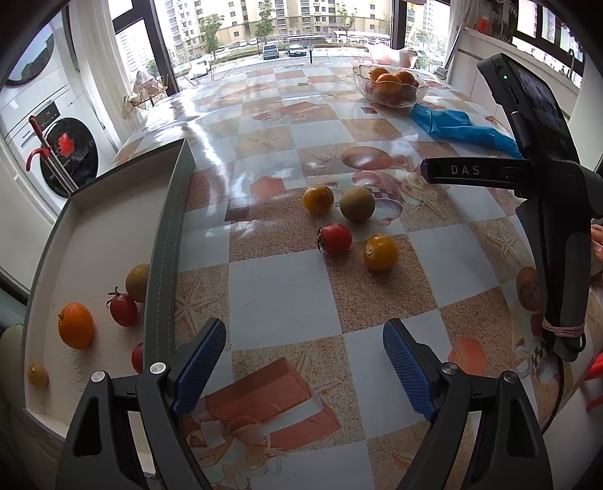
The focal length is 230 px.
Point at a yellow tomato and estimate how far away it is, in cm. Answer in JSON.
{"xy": [381, 251], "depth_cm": 13.5}
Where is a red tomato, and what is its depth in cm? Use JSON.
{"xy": [123, 310], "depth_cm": 11.8}
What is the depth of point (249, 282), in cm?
14.9
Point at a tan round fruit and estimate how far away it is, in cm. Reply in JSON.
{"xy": [357, 204], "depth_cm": 15.5}
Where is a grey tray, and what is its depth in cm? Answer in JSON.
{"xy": [165, 241], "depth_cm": 14.2}
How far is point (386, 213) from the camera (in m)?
0.173
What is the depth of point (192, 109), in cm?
34.5
